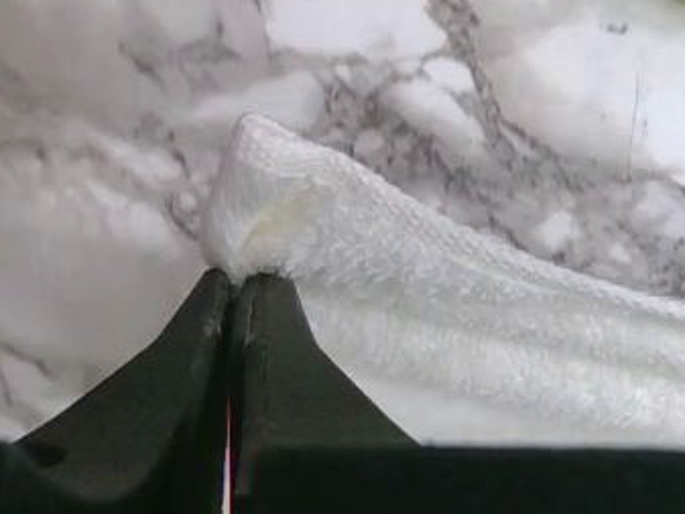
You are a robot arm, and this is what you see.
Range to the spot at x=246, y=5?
Approx. 26.6 cm
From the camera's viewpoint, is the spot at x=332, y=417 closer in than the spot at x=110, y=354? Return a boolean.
True
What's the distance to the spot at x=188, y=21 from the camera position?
Approx. 26.1 cm
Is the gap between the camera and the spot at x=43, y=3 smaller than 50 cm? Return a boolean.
True
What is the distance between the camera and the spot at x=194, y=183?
Approx. 26.2 cm
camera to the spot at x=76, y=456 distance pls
Approx. 7.3 cm
